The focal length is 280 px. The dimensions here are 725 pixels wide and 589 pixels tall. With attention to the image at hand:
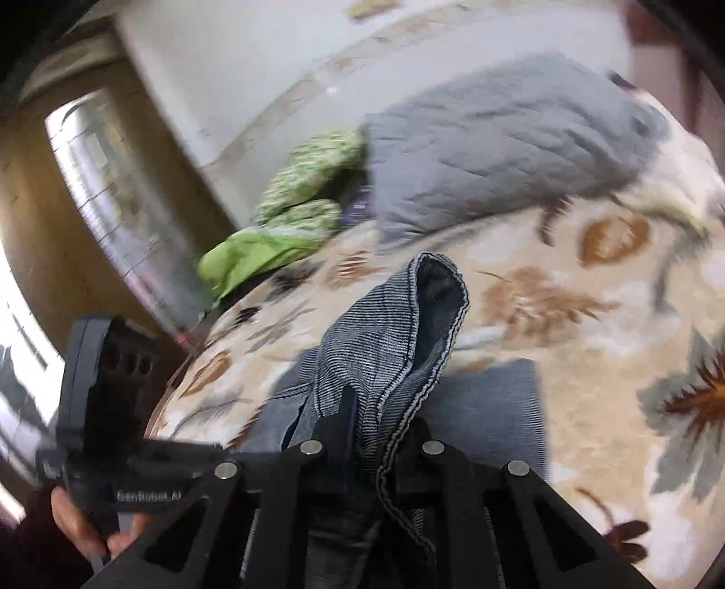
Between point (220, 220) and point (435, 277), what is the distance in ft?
4.388

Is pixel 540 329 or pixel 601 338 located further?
pixel 540 329

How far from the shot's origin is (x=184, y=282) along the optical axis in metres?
0.992

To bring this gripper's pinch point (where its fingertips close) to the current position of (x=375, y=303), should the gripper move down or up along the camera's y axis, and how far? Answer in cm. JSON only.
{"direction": "up", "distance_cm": 4.4}

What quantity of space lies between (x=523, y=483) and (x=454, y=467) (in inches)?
0.78

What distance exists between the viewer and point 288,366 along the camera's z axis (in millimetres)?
366

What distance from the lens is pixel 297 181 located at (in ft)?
2.138

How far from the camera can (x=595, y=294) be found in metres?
0.213

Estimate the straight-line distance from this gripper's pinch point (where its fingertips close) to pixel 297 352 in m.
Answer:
0.282

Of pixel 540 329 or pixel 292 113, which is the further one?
pixel 292 113

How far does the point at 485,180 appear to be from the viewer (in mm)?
391

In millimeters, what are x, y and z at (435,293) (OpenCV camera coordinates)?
(29, -11, 117)

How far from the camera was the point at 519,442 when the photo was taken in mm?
152

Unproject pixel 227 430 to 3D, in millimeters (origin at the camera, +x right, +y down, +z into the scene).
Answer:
(-190, 152, 324)

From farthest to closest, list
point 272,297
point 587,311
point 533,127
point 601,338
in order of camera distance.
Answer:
point 272,297
point 533,127
point 587,311
point 601,338

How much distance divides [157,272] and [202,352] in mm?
594

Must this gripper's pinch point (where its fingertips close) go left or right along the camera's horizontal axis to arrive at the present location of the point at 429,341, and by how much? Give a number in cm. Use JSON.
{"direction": "right", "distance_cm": 2.4}

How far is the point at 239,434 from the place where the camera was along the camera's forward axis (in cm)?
30.7

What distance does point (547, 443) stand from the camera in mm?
145

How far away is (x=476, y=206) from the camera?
0.433 meters

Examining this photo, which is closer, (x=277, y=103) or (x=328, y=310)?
(x=328, y=310)

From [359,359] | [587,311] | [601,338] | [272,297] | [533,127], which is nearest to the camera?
[359,359]

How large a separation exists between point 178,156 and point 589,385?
1550 millimetres

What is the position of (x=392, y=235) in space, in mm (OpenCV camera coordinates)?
(50, -167, 535)

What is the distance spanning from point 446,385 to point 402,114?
0.593m

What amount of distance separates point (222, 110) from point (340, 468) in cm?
143.6

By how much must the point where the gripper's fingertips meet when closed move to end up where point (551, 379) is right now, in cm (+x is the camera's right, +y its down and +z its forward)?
(14.1, 1.0, 4.8)
